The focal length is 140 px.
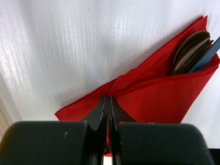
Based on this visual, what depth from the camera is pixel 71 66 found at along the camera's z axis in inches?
5.04

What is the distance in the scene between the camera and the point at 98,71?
13.8cm

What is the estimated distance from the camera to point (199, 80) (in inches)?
5.68

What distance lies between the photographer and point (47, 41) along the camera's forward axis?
0.372ft

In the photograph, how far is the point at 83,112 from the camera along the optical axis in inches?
5.80

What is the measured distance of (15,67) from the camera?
0.114 m

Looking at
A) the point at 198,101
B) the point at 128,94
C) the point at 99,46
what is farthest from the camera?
the point at 198,101

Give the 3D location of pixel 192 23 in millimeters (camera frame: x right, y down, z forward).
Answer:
(87, -63, 142)

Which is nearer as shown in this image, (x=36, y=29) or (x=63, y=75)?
(x=36, y=29)

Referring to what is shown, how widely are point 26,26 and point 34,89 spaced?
0.181 ft

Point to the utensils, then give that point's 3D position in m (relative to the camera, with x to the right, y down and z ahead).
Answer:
(189, 48), at (0.082, -0.036, 0.139)

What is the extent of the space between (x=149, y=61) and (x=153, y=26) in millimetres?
35

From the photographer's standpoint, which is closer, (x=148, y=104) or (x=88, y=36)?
(x=88, y=36)

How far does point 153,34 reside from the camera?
0.454 ft

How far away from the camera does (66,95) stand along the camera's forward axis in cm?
13.9

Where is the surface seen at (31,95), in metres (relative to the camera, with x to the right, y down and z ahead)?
(-0.076, 0.011, 0.128)

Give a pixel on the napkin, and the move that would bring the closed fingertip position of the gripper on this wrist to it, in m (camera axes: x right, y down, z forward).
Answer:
[154,99], offset (0.054, 0.001, 0.005)

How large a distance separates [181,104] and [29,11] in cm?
17.2

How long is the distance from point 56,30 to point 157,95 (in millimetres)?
121
